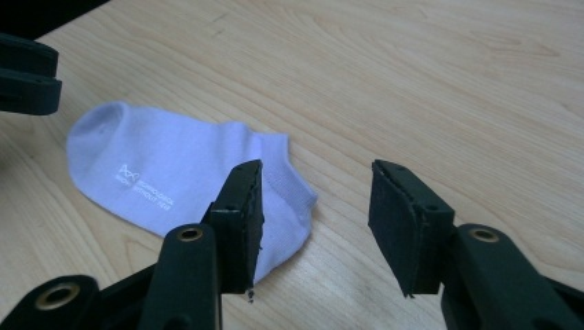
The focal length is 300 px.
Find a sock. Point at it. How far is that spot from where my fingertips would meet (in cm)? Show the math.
Where the fingertips would meet: pixel (315, 182), depth ≈ 11.2 cm
Sock: pixel (153, 158), depth ≈ 19.3 cm
Forward = object depth - fingertip depth = 19.3 - 11.2 = 8.1 cm
Right of the fingertips ≈ -9.8 cm
Down from the fingertips ≈ -1.0 cm
Straight-line distance = sqrt(forward^2 + right^2 + down^2) = sqrt(8.1^2 + (-9.8)^2 + (-1.0)^2) = 12.8 cm
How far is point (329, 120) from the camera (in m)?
0.201
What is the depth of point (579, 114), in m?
0.181
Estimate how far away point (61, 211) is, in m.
0.184
